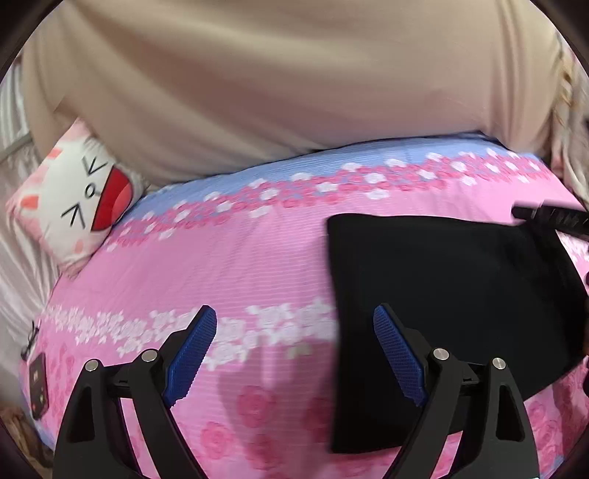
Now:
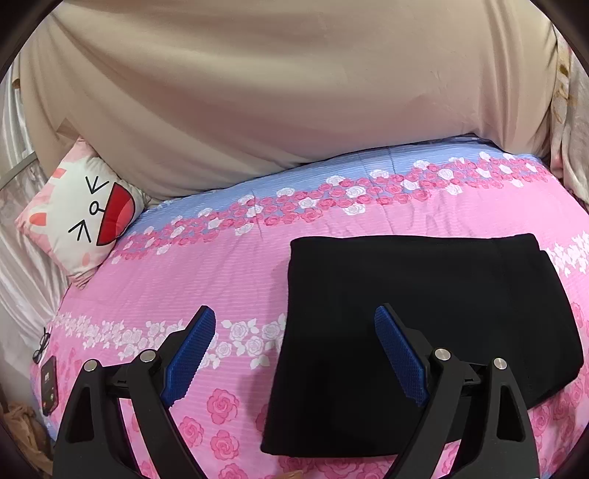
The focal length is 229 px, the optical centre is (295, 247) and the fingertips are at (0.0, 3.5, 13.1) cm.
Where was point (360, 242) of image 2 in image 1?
[397, 221]
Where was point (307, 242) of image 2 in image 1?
[348, 218]
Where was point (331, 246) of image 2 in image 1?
[372, 223]
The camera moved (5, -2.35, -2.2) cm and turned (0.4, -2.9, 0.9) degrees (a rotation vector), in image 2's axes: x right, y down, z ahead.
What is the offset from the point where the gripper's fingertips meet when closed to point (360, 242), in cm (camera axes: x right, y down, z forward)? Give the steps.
Match in image 1: (397, 221)
Lens distortion: too large to triangulate
Estimated depth: about 23.0 cm
Right of the camera: about 6.7 cm
Down from the camera: about -0.5 cm
Offset = (right, down, depth) - fingertips = (6.7, -0.5, 23.0) - (0.0, 3.5, 13.1) = (6.7, -4.0, 9.9) cm
Between the fingers? no
